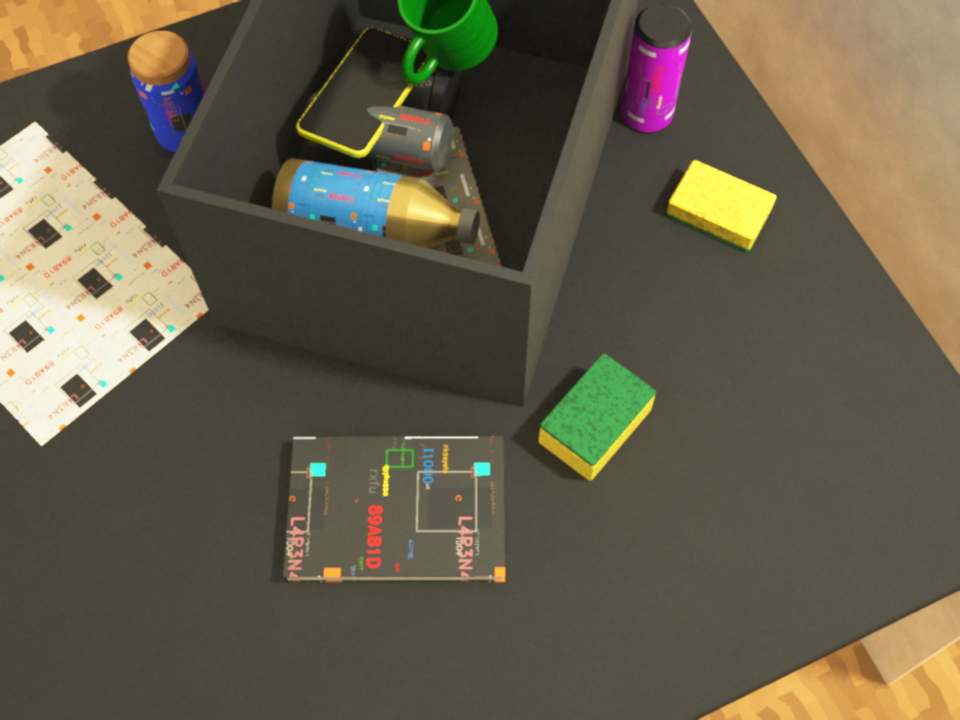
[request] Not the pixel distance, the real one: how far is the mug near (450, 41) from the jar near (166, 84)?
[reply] 26.9 centimeters
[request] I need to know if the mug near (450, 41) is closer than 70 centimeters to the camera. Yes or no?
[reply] No
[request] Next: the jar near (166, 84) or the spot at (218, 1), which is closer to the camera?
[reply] The jar near (166, 84)
